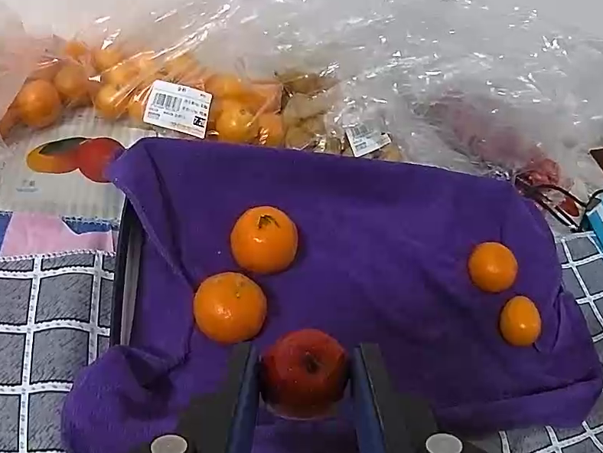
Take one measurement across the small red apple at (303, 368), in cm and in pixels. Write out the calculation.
True span ≈ 2.2 cm
Edge pixels: (303, 329), (303, 417)
Span in the image = 417 - 329 = 88 px
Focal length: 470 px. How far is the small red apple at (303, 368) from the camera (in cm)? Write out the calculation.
Depth = focal length · true span / span in the image = 470 · 2.2 / 88 = 11.8 cm
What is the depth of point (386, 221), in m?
0.366
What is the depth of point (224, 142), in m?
0.364
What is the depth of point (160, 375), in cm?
23.8
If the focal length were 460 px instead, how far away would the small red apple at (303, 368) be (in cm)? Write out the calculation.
Depth = focal length · true span / span in the image = 460 · 2.2 / 88 = 11.5 cm
